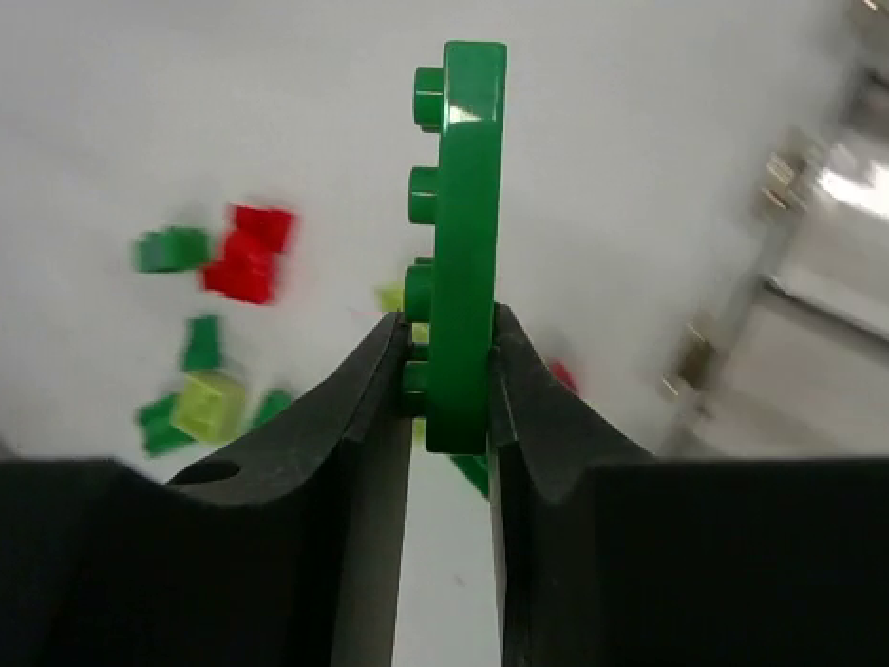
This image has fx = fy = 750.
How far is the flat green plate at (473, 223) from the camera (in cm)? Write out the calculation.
Real size ≈ 6.4 cm
Edges: (440, 452), (462, 40)
Size in pixels = sqrt((462 - 440)^2 + (452 - 40)^2) = 413 px
Depth = focal length * real size / size in pixels = 750 * 6.4 / 413 = 11.6 cm
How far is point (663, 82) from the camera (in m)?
0.345
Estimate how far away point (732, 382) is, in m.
0.325
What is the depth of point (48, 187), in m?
0.524
